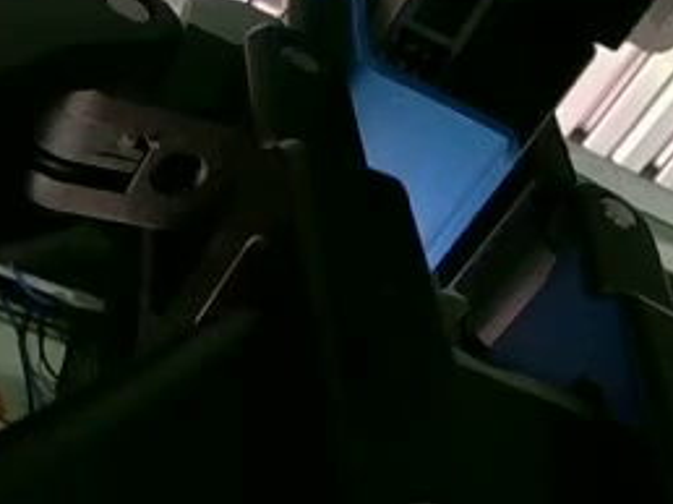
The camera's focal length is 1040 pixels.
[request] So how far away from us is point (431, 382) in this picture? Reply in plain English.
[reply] The range from the camera to point (431, 382) is 3.2in.
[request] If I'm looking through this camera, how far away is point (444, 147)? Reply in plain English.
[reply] Point (444, 147) appears at a camera distance of 5.3in.
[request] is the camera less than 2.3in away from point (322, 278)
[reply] no
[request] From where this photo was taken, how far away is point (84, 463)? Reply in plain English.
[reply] The range from the camera to point (84, 463) is 2.7in.
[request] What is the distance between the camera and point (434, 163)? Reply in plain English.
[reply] From the lens, point (434, 163) is about 5.4in away.
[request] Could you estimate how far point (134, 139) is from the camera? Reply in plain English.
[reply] Looking through the camera, point (134, 139) is about 4.3in away.
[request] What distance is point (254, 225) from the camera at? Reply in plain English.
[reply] Point (254, 225) has a depth from the camera of 3.8in.
